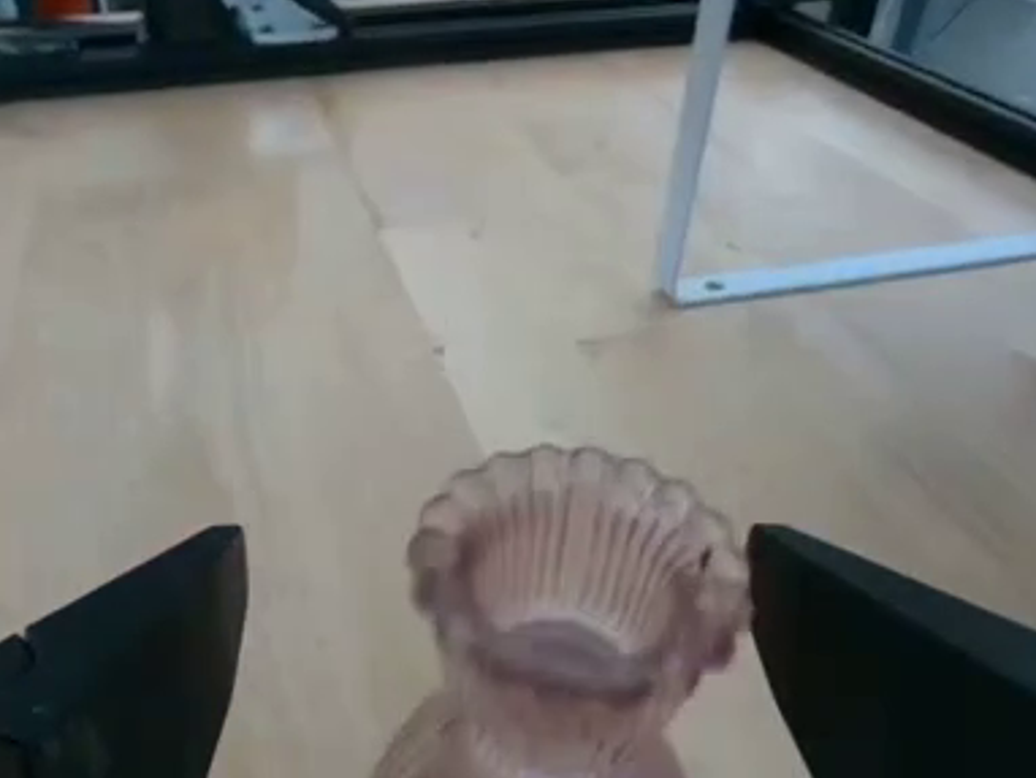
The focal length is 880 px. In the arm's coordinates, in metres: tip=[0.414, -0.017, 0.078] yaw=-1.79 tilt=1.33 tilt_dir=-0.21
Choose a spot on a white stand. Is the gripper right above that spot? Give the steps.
White stand: pixel (730, 285)
Spot straight below the gripper: (490, 592)
Error right in the picture: about 0.105 m
Error up in the picture: about 0.209 m
Picture right, in the arm's axes = (cos(yaw), sin(yaw)) = (cos(-1.79), sin(-1.79)) = (-0.217, -0.976)
Picture up, in the arm's axes = (-sin(yaw), cos(yaw)) = (0.976, -0.217)
Move = error right * picture right + error up * picture up = 0.105 * (-0.217, -0.976) + 0.209 * (0.976, -0.217) = (0.181, -0.148) m
Goal = tip + move = (0.414, -0.017) + (0.181, -0.148) = (0.595, -0.165) m
Length of the move = sqrt(0.181^2 + (-0.148)^2) = 0.234 m
Lined up (within 0.02 m)? 0.234 >= 0.02, so no
